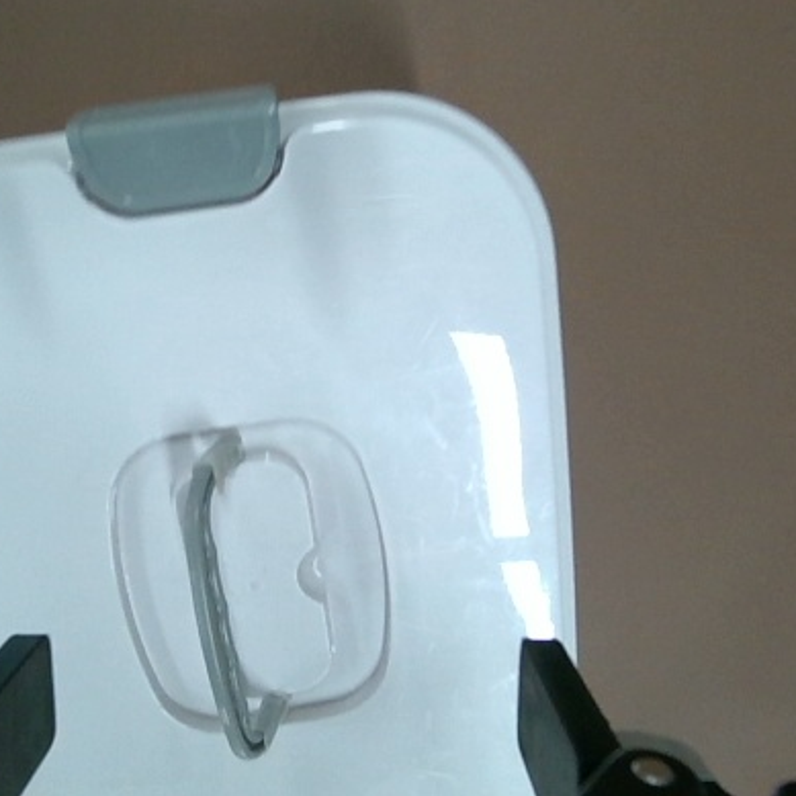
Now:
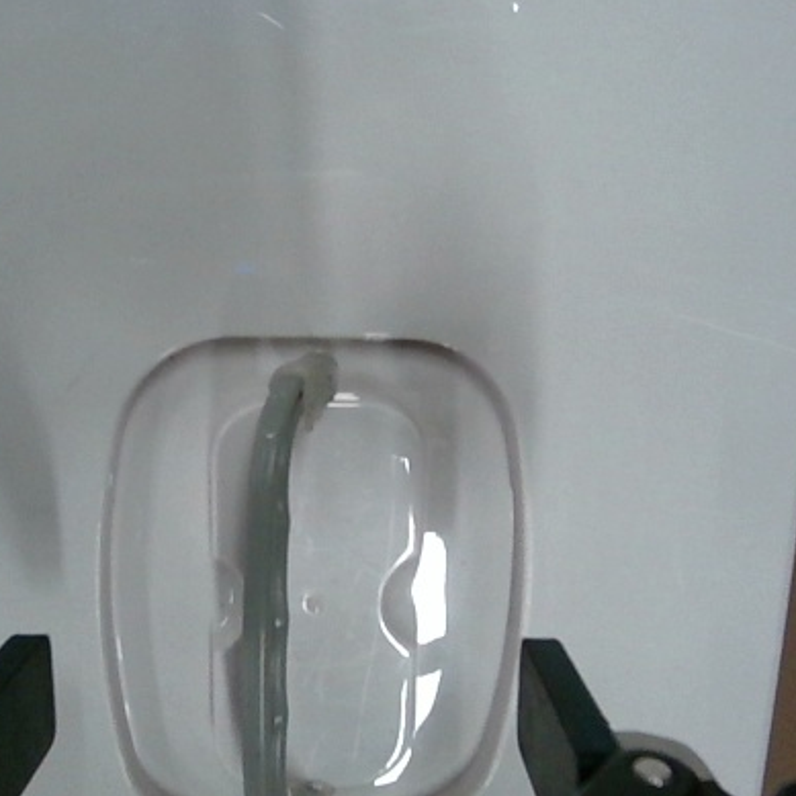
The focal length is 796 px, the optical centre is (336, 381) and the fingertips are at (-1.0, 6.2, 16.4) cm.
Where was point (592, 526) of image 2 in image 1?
[425, 514]
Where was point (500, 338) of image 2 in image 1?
[343, 410]
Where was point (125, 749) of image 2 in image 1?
[152, 683]
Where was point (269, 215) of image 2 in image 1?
[181, 359]
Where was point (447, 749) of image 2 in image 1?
[358, 661]
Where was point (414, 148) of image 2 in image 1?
[264, 302]
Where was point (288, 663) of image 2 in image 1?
[236, 626]
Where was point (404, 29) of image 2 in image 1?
[242, 231]
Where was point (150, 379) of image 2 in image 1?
[127, 465]
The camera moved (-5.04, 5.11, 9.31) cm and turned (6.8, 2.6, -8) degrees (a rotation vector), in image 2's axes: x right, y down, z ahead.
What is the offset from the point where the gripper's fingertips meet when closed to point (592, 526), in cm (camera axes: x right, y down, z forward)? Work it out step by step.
Same point in image 1: (425, 514)
Lens distortion: small
With the camera's turn undone = (425, 514) rotated by (-6.8, -2.6, 8) degrees = (364, 622)
Shift in x = 364 − 592 = -228 px
Pixels from centre = 364 − 336 = 28 px
Depth = (focal length × move right − pixels from centre × move ahead) / shift = (796 × (-5.04) − 28 × 9.31) / (-228) = (-4011.84 − 260.68) / (-228) = -4272.52 / (-228) = 18.7 cm
Right of the camera = (x − centre x) × depth / focal length = (592 − 336) × 18.7 / 796 = 6.0 cm
Down from the camera = (y − centre y) × depth / focal length = (526 − 381) × 18.7 / 796 = 3.4 cm
Offset = (right, down, depth) − fingertips = (6.0, 3.4, 18.7) − (-1.0, 6.2, 16.4) = (7.0, -2.8, 2.3) cm
Between the fingers? no
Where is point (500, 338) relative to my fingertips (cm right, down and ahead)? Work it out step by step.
Same point in image 1: (343, 410)
Lens distortion: small
With the camera's turn undone = (343, 410) rotated by (-6.8, -2.6, 8) degrees = (296, 503)
Shift in x = 296 − 500 = -204 px
Pixels from centre = 296 − 336 = -40 px
Depth = (focal length × move right − pixels from centre × move ahead) / shift = (796 × (-5.04) − (-40) × 9.31) / (-204) = (-4011.84 − (-372.4)) / (-204) = -3639.44 / (-204) = 17.8 cm
Right of the camera = (x − centre x) × depth / focal length = (500 − 336) × 17.8 / 796 = 3.7 cm
Down from the camera = (y − centre y) × depth / focal length = (338 − 381) × 17.8 / 796 = -1.0 cm
Offset = (right, down, depth) − fingertips = (3.7, -1.0, 17.8) − (-1.0, 6.2, 16.4) = (4.7, -7.2, 1.4) cm
Between the fingers? no
